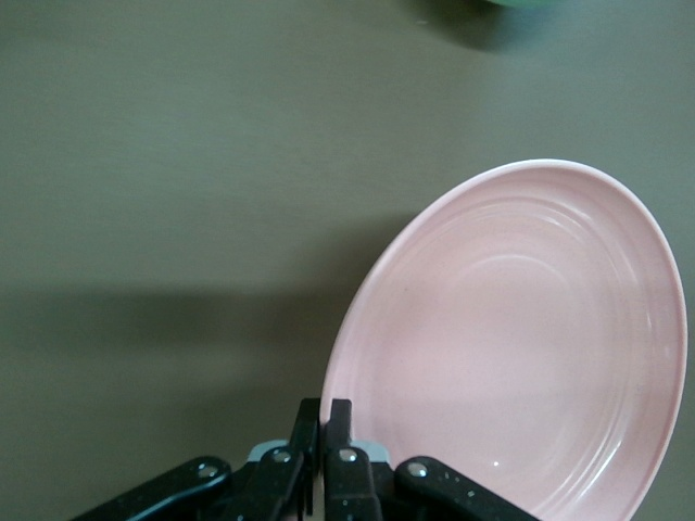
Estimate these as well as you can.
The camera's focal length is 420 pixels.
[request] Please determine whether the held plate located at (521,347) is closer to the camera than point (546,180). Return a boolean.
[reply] false
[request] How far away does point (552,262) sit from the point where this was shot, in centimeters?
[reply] That's 18.6 cm.
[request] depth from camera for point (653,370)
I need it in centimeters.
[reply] Roughly 20.4 cm from the viewpoint.
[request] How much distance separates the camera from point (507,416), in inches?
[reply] The camera is 7.6 in from point (507,416).
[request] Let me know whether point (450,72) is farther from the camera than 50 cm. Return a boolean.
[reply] false
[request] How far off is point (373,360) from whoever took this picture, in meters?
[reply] Approximately 0.164 m.
